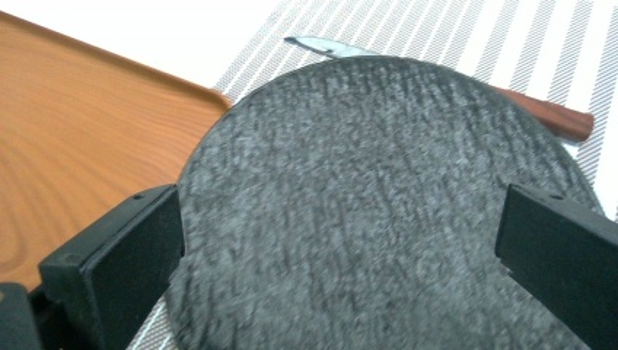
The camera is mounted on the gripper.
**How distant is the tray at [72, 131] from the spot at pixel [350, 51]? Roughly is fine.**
207 millimeters

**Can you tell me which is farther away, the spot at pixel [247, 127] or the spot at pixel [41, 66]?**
the spot at pixel [41, 66]

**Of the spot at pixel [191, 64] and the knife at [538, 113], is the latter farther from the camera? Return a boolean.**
false

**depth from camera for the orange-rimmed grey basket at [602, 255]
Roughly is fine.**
not in the image

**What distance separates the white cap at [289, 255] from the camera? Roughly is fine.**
no white cap in this image

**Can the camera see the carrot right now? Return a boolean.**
false

